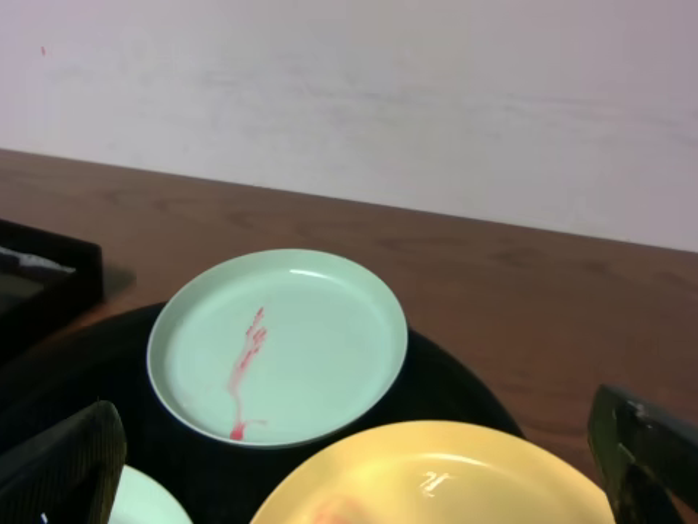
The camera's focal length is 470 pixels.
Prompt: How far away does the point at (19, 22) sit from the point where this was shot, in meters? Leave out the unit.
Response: 0.651

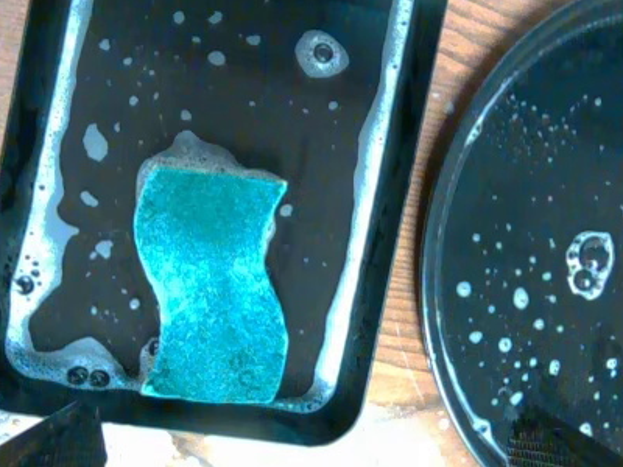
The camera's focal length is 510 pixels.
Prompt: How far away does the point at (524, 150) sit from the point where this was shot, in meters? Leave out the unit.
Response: 0.308

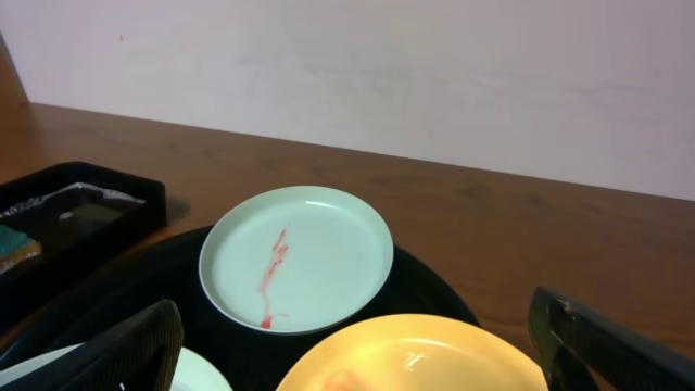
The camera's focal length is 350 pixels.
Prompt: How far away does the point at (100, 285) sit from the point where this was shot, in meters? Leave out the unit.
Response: 0.318

